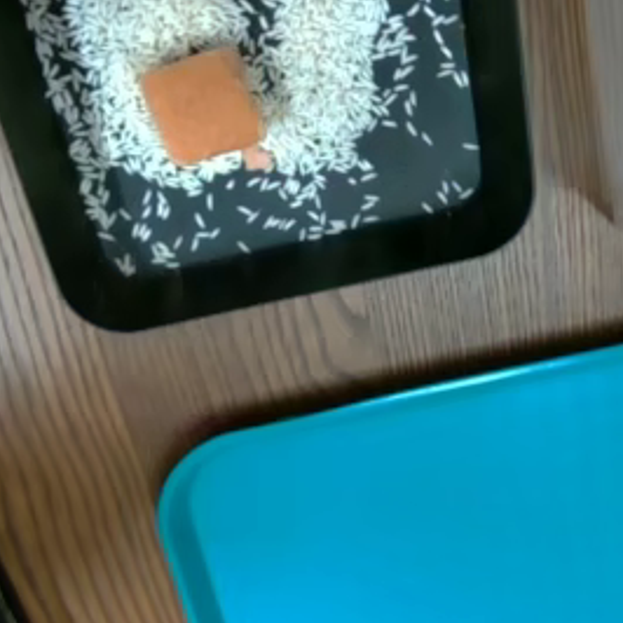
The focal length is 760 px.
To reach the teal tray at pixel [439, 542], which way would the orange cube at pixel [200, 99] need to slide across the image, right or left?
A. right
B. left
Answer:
A.
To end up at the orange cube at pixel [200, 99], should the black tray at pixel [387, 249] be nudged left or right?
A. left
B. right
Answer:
A.
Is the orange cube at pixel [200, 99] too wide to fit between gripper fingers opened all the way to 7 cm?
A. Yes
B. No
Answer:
B.
